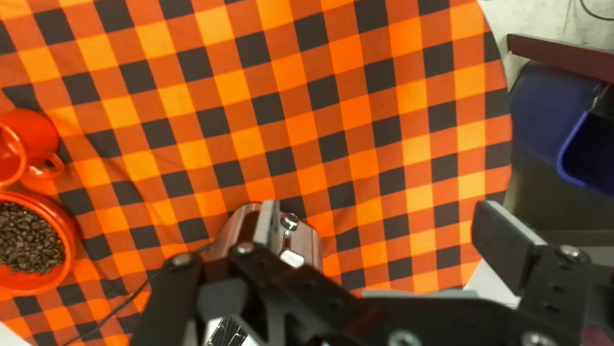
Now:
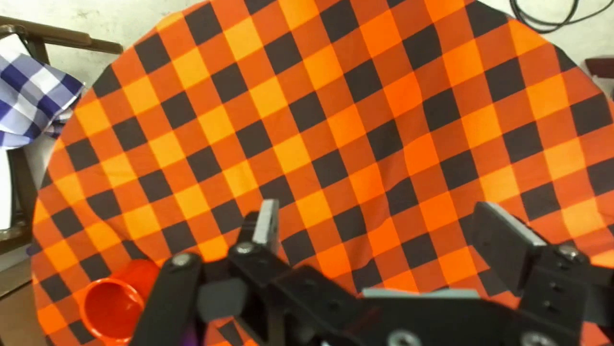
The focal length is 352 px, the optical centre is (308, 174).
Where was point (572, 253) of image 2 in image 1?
on the gripper
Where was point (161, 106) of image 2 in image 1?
out of view
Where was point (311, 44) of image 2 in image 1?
out of view
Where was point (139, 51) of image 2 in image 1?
out of view
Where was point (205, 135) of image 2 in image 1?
out of view
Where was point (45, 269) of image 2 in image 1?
out of view
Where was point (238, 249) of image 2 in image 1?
on the gripper
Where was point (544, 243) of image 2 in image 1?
on the gripper
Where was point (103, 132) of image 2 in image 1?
out of view
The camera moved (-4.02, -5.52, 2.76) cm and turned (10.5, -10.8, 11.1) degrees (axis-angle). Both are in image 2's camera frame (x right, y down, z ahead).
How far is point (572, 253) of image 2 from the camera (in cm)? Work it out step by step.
Same point in image 1: it moves with the camera, so can't triangulate
Depth: about 11.5 cm
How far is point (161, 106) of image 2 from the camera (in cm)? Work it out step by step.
Same point in image 1: out of view, so can't triangulate
Depth: about 50.2 cm
